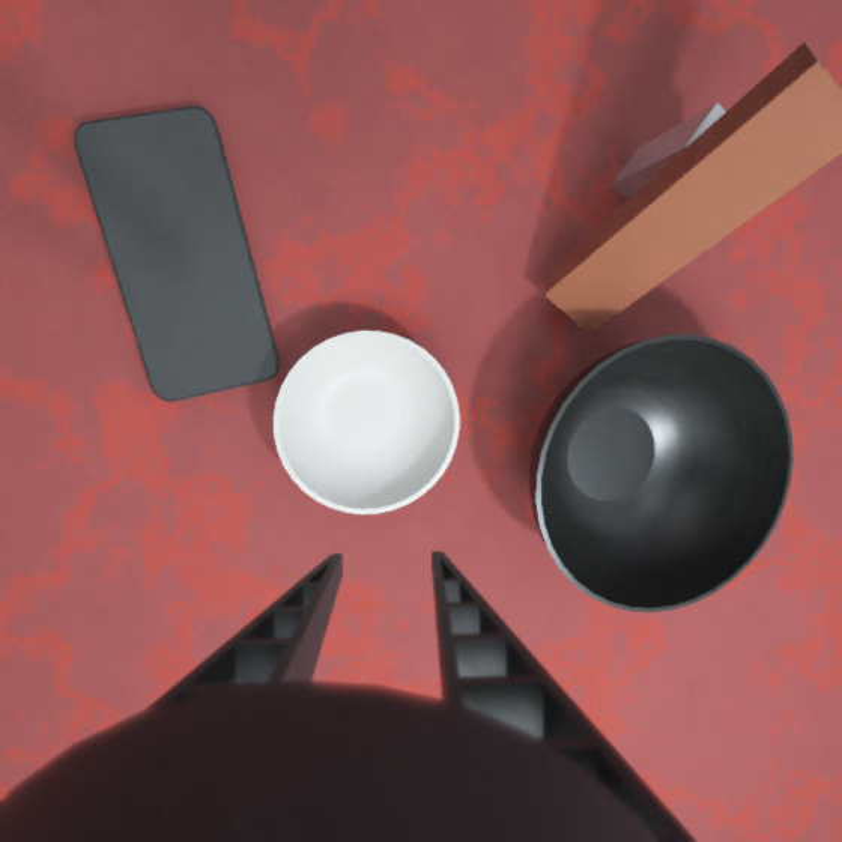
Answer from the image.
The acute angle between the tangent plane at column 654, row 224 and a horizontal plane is 47°.
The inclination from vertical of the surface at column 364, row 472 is 56°.
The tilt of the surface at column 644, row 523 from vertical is 49°.
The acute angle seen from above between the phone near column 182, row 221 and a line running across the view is 78°.
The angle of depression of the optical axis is 75°.
